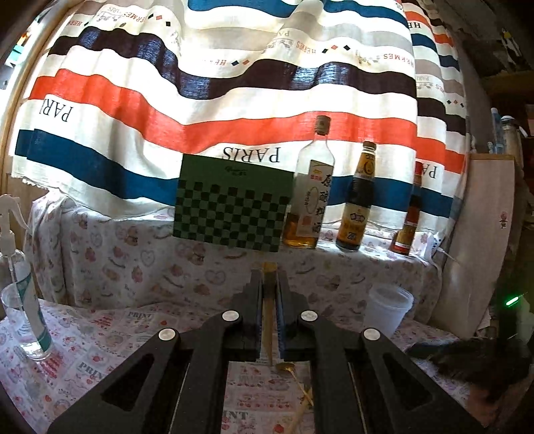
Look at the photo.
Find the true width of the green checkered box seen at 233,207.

17.4 cm.

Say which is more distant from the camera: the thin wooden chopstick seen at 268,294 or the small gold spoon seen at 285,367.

The small gold spoon.

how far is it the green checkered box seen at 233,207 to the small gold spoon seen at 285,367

25.6 cm.

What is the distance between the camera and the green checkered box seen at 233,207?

30.7 cm.

